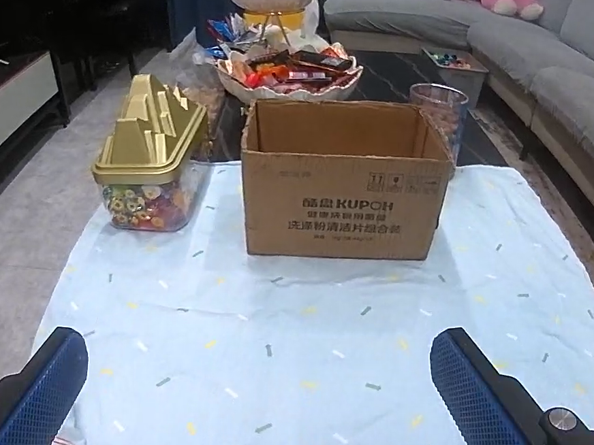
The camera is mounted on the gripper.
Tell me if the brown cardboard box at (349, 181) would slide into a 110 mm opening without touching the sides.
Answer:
no
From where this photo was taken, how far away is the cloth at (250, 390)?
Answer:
380 mm
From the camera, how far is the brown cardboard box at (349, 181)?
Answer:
442 mm
